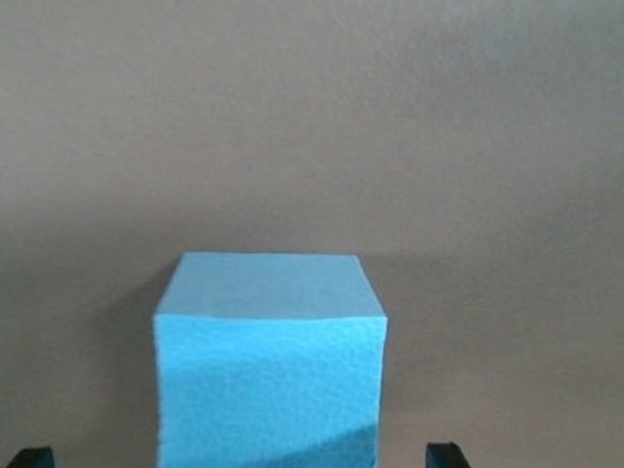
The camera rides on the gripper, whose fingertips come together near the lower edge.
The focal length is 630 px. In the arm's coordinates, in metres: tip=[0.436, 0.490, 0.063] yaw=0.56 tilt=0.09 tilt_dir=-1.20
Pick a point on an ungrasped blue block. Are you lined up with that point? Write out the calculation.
Ungrasped blue block: pixel (267, 384)
Where the gripper would land: (242, 457)
Error right in the image: about 0.008 m
Error up in the image: about 0.026 m
Image right, in the arm's axes = (cos(yaw), sin(yaw)) = (cos(0.56), sin(0.56)) = (0.847, 0.531)
Image up, in the arm's axes = (-sin(yaw), cos(yaw)) = (-0.531, 0.847)
Move = error right * image right + error up * image up = 0.008 * (0.847, 0.531) + 0.026 * (-0.531, 0.847) = (-0.007, 0.026) m
Goal = tip + move = (0.436, 0.490) + (-0.007, 0.026) = (0.429, 0.516) m
Distance to move = sqrt((-0.007)^2 + 0.026^2) = 0.027 m
Lined up (within 0.02 m)? 0.027 >= 0.02, so no
